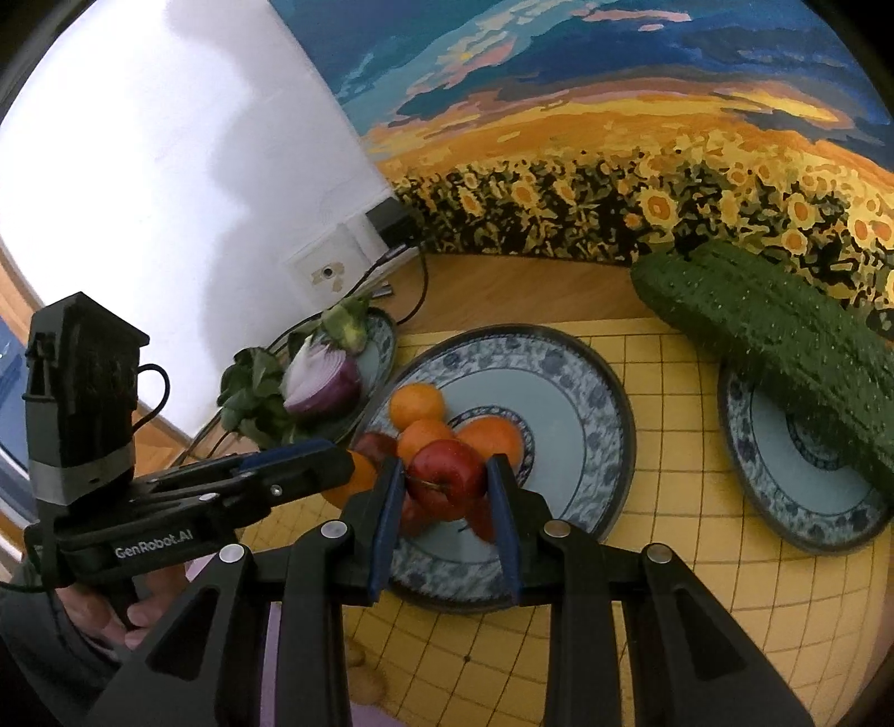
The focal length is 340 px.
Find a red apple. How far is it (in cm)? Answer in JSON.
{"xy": [445, 475], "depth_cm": 11.2}
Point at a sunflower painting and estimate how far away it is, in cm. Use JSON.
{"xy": [619, 132], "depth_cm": 15.4}
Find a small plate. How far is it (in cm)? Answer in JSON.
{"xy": [535, 377], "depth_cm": 20.5}
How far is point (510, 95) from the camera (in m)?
0.18
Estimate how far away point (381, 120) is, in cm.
25.8
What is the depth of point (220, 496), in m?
0.10
